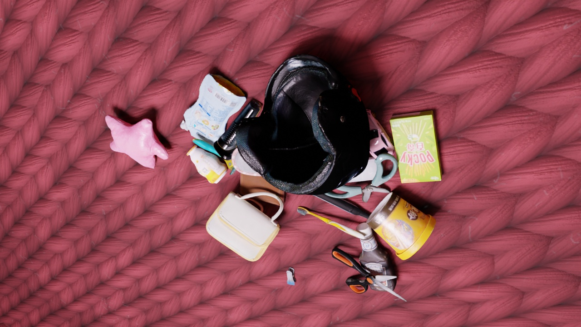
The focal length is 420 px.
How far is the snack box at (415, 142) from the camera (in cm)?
88.2
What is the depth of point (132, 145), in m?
1.087
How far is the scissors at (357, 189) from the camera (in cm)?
92.8
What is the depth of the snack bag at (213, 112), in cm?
100.6
